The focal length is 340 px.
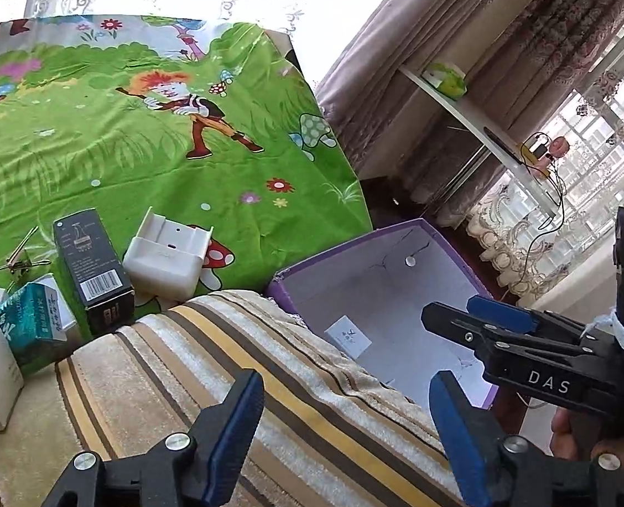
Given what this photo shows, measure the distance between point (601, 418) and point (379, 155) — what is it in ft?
5.010

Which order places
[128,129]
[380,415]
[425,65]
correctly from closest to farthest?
[380,415]
[128,129]
[425,65]

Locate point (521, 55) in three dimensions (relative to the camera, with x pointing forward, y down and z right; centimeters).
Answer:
(112.6, -92.5, 89.9)

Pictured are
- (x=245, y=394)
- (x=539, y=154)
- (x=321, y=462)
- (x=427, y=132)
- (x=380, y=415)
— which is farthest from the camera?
(x=427, y=132)

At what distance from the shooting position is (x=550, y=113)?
1.175 metres

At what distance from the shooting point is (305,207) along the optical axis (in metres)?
0.399

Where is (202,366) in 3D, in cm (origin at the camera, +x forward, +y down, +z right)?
(15.5, 5.4, -5.5)

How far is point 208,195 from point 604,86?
171.4cm

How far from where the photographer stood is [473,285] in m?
0.473

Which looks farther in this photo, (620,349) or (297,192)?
(297,192)

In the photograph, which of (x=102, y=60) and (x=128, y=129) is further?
(x=102, y=60)

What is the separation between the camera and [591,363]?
113 millimetres

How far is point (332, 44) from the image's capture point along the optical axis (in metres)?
0.951

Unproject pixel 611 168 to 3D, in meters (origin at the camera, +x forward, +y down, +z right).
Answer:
(1.114, -0.454, 1.389)

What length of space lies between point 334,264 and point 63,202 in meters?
0.305

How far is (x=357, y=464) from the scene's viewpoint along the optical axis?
12.5cm

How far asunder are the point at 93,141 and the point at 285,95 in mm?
282

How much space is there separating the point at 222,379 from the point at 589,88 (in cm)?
178.7

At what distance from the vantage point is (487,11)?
2.994 feet

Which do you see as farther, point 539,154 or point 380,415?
point 539,154

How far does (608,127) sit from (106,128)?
1.808 metres

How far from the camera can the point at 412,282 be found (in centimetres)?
54.4

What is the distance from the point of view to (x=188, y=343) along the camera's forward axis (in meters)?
0.170
